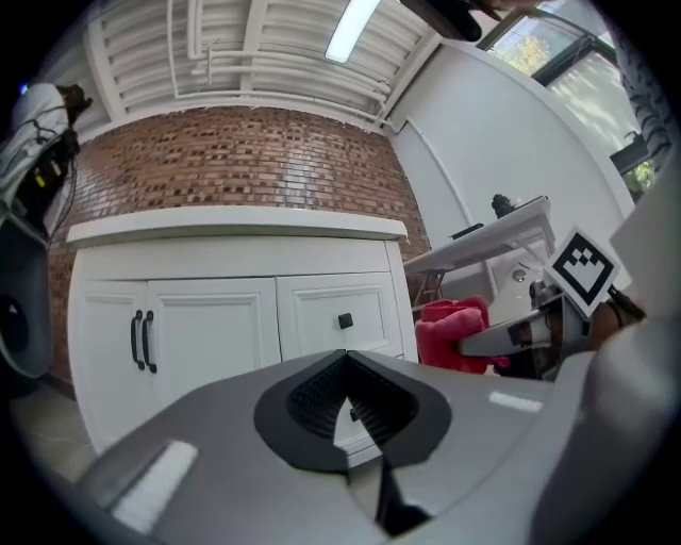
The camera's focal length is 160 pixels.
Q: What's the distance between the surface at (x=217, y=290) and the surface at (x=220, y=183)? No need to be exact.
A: 870mm
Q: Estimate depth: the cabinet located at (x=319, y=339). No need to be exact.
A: 319mm
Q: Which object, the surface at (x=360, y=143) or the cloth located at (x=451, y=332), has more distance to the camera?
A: The surface at (x=360, y=143)
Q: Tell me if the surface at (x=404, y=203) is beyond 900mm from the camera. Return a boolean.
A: True
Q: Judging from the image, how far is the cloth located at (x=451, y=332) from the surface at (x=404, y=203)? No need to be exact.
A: 1370mm
